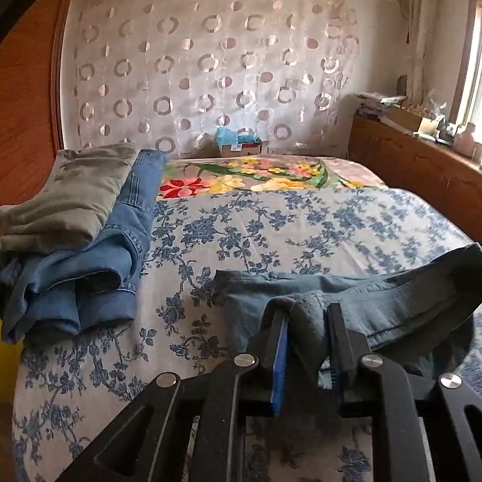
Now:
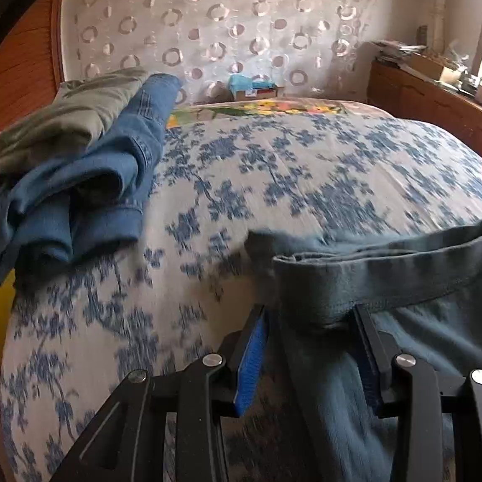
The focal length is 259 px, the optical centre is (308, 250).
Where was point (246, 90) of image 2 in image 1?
[232, 144]
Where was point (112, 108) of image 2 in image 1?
[107, 205]
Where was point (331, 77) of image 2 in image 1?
[314, 131]
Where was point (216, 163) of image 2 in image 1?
[197, 247]
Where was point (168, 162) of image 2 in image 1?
[156, 242]
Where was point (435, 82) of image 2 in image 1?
[414, 134]
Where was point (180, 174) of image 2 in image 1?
[166, 257]
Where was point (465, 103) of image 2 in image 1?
[442, 153]
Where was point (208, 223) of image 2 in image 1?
[191, 308]
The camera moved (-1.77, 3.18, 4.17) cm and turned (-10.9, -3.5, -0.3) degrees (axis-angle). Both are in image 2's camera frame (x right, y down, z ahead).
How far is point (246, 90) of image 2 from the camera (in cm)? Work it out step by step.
Match in image 1: (232, 144)
Lens distortion: too large to triangulate
Depth ≈ 147.1 cm
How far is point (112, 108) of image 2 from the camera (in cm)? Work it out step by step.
Match in image 1: (107, 205)
Lens distortion: too large to triangulate
Depth ≈ 12.8 cm
